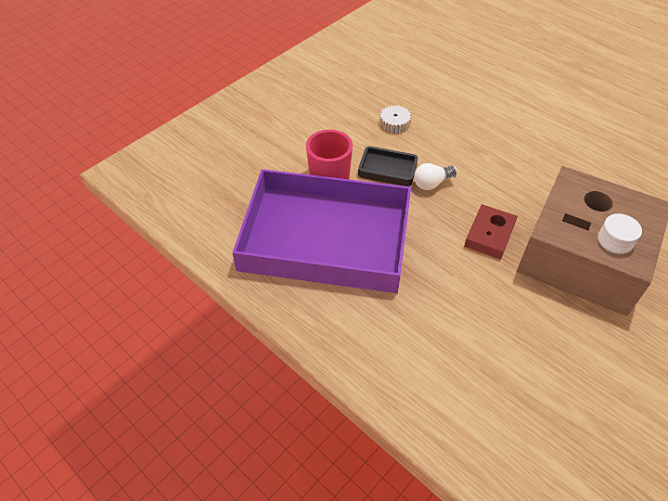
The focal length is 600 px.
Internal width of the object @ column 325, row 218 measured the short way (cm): 13.1
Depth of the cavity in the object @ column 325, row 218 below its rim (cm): 3.2
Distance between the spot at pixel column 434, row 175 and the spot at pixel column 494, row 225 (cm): 9.9
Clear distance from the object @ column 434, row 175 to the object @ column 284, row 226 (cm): 2.7
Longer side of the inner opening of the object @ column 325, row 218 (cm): 18.5
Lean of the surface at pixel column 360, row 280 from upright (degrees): 0
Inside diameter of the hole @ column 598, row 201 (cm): 3.2
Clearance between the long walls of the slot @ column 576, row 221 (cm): 1.4
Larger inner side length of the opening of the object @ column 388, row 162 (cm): 6.6
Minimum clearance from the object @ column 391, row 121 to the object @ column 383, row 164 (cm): 4.7
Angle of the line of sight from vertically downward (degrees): 38
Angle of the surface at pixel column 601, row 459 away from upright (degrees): 90
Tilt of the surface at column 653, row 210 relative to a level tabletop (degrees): 0
